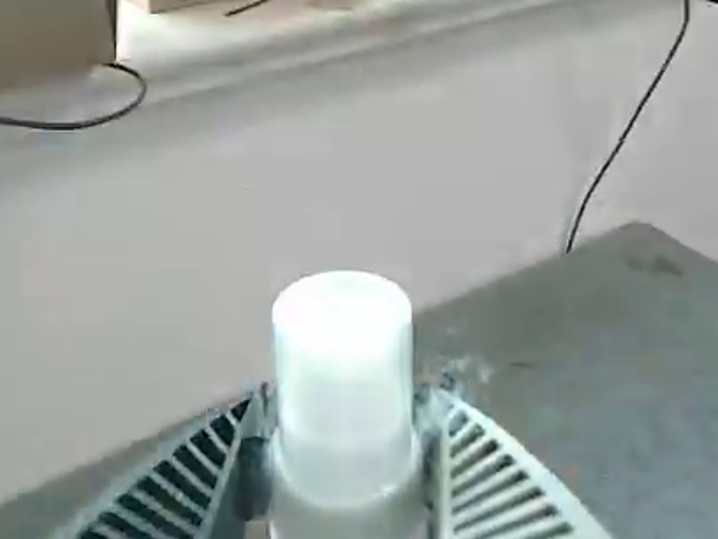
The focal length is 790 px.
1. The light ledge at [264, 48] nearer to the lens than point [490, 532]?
no
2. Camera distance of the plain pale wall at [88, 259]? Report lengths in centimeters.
47.4 cm
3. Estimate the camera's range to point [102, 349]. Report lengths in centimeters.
50.3 cm
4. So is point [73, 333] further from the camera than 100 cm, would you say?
no
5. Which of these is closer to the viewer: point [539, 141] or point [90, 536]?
point [90, 536]
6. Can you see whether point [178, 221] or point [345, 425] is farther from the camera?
point [178, 221]
